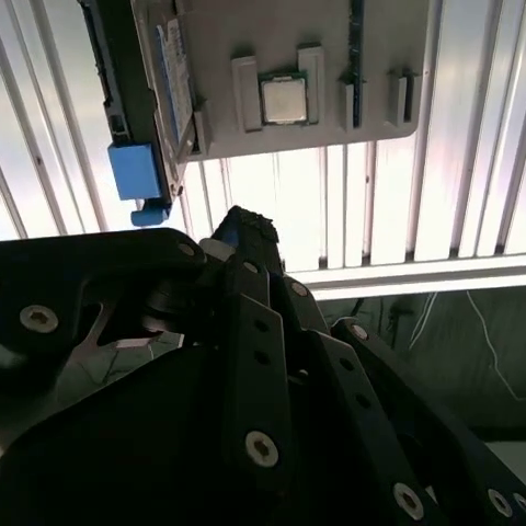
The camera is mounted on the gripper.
> Confirm or deny: the small chip near (283,92) is wider than 1 cm. True or false?
true
> how far away is the small chip near (283,92) from the camera in this shot
Measure in cm. Answer in a sentence.
It's about 31.8 cm away.
